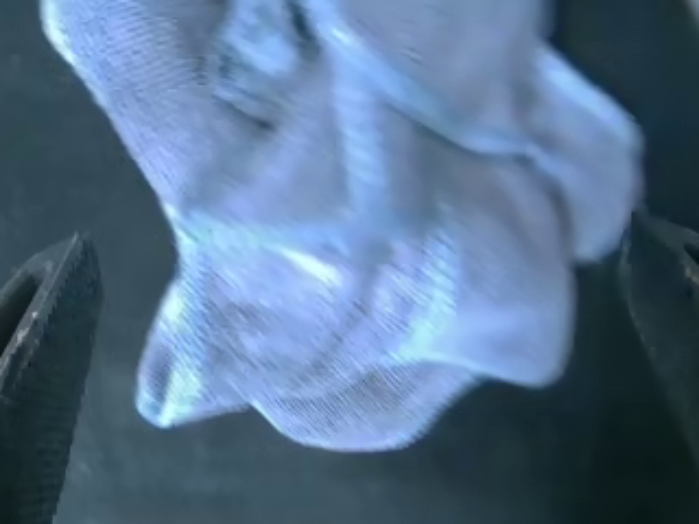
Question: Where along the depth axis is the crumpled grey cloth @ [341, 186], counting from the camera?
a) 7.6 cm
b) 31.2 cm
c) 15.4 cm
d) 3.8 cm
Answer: c)

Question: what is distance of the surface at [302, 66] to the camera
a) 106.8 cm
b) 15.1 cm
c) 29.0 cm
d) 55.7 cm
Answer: b)

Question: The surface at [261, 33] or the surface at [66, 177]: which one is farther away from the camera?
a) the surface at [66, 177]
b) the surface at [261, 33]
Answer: a)

